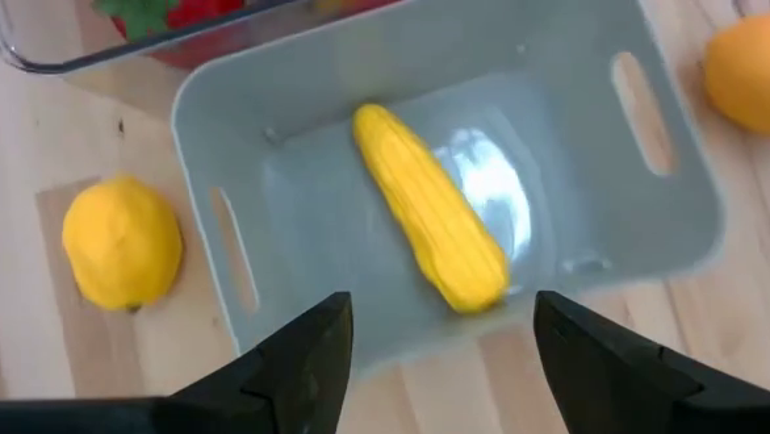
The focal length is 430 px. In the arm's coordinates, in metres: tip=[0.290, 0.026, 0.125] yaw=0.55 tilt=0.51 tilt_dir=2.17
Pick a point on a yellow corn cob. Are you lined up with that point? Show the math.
Yellow corn cob: pixel (461, 261)
Going straight down, the gripper lands at: (429, 310)
Offset right in the picture ≈ 0.015 m
Offset up in the picture ≈ 0.024 m
Picture right, in the arm's axes = (cos(yaw), sin(yaw)) = (cos(0.55), sin(0.55)) = (0.853, 0.523)
Picture up, in the arm's axes = (-sin(yaw), cos(yaw)) = (-0.523, 0.853)
Move = offset right × picture right + offset up × picture up = 0.015 × (0.853, 0.523) + 0.024 × (-0.523, 0.853) = (0.000, 0.028) m
New position = tip + move = (0.290, 0.026) + (0.000, 0.028) = (0.290, 0.054) m
Length of the move = √(0.000² + 0.028²) = 0.028 m
Lined up (within 0.02 m)? 0.028 ≥ 0.02, so no
